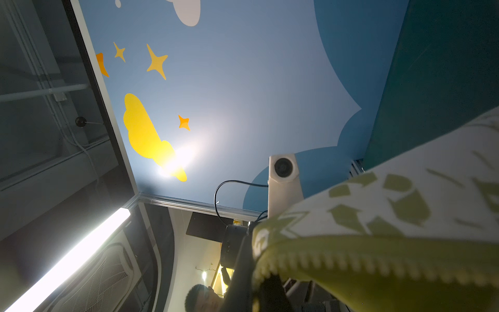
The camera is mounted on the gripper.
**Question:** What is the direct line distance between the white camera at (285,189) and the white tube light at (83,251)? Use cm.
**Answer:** 78.0

